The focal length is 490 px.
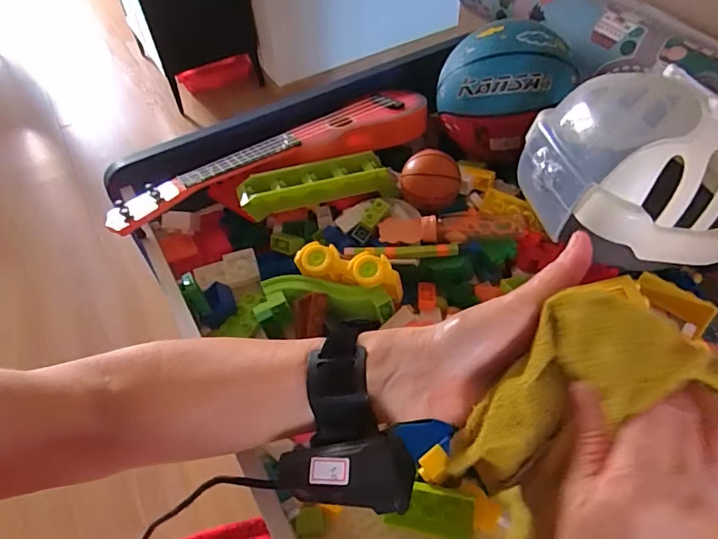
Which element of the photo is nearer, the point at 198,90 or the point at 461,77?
the point at 461,77

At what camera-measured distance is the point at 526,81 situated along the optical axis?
1.555 ft

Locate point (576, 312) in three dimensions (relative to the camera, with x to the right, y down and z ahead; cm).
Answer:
(10.9, 2.2, 24.4)

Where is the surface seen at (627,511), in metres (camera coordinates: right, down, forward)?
(0.115, 0.104, 0.210)

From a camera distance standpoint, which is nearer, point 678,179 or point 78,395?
point 78,395

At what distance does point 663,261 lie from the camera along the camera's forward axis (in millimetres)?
396

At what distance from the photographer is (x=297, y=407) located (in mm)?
290

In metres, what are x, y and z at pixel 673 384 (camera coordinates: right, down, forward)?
(0.141, 0.052, 0.220)

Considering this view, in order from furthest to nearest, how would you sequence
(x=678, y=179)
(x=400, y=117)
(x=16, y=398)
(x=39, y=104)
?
1. (x=39, y=104)
2. (x=400, y=117)
3. (x=678, y=179)
4. (x=16, y=398)

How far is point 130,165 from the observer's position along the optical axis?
0.52 meters

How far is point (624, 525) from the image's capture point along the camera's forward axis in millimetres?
210

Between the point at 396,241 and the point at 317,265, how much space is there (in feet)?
0.29

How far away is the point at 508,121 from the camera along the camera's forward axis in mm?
493

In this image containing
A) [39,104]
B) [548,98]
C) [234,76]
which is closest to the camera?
[548,98]

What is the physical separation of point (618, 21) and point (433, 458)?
0.50m

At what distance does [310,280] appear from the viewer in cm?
45.1

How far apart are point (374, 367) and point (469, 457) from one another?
0.231ft

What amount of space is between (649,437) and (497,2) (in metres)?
0.61

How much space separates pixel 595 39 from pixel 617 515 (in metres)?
0.51

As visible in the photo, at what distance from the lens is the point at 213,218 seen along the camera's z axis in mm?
557

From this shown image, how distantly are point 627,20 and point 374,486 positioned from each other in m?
0.55

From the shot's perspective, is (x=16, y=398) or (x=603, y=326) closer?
(x=603, y=326)

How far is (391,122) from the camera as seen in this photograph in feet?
1.80
